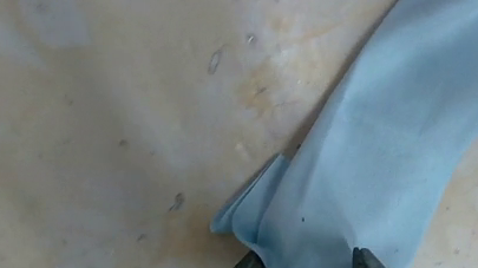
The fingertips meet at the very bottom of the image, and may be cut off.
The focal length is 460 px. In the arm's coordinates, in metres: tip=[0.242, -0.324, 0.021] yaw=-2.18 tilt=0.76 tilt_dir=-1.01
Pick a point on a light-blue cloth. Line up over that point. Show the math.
Light-blue cloth: pixel (446, 65)
Where the gripper would land: (309, 260)
Gap right in the picture ≈ 0.049 m
Gap up in the picture ≈ 0.062 m
Picture right, in the arm's axes = (cos(yaw), sin(yaw)) = (cos(-2.18), sin(-2.18)) = (-0.572, -0.820)
Picture up, in the arm's axes = (-sin(yaw), cos(yaw)) = (0.820, -0.572)
Move = gap right · picture right + gap up · picture up = 0.049 · (-0.572, -0.820) + 0.062 · (0.820, -0.572) = (0.023, -0.076) m
Goal = tip + move = (0.242, -0.324) + (0.023, -0.076) = (0.265, -0.400) m
Length of the move = √(0.023² + (-0.076)²) = 0.079 m
Lined up already (within 0.02 m)? 0.079 ≥ 0.02, so no
